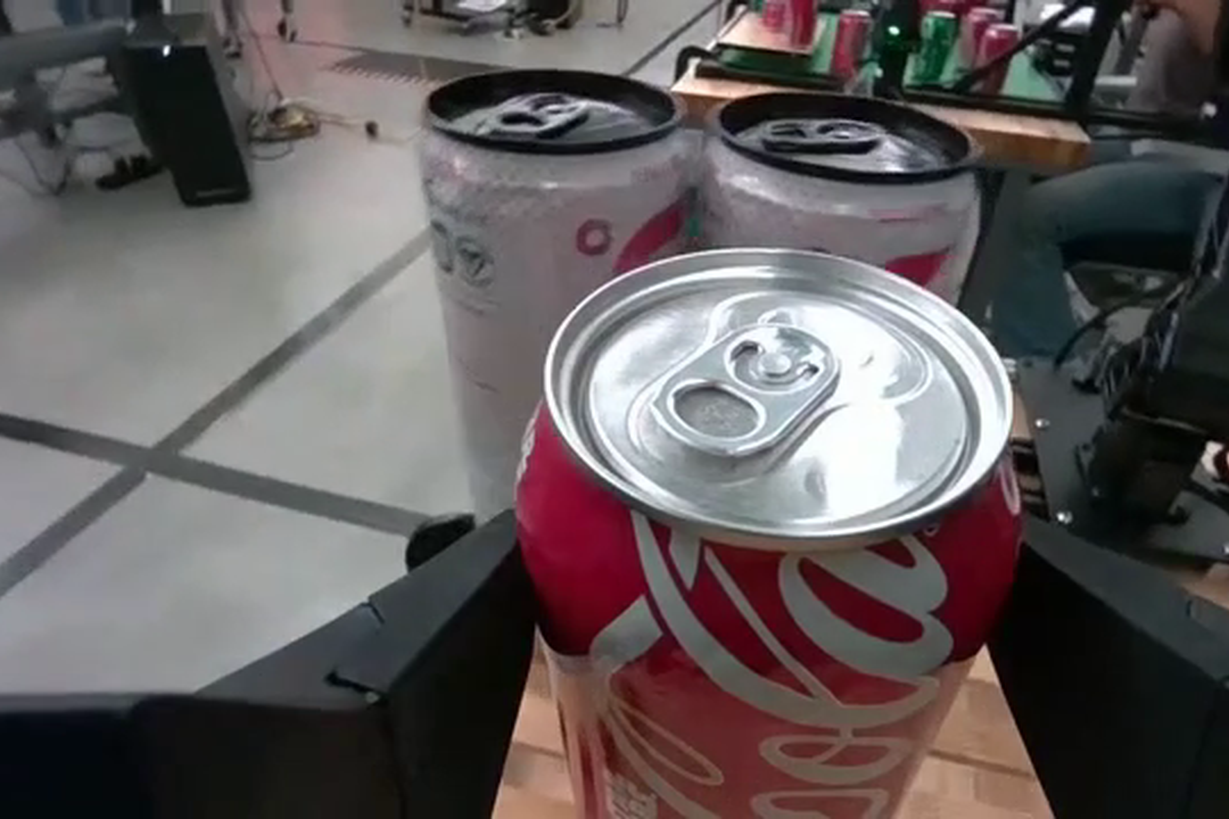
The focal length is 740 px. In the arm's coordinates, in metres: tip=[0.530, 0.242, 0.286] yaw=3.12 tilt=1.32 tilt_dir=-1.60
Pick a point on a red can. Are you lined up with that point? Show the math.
Red can: at (777, 567)
Spot straight below the gripper: (757, 543)
Error right in the image ≈ -0.001 m
Error up in the image ≈ -0.026 m
Image right, in the arm's axes = (cos(yaw), sin(yaw)) = (cos(3.12), sin(3.12)) = (-1.000, 0.022)
Image up, in the arm's axes = (-sin(yaw), cos(yaw)) = (-0.022, -1.000)
Move = error right × image right + error up × image up = -0.001 × (-1.000, 0.022) + (-0.026) × (-0.022, -1.000) = (0.002, 0.026) m
New position = tip + move = (0.530, 0.242) + (0.002, 0.026) = (0.532, 0.268) m
Distance to move = √(0.002² + 0.026²) = 0.026 m
Lined up (within 0.02 m)? 0.026 ≥ 0.02, so no
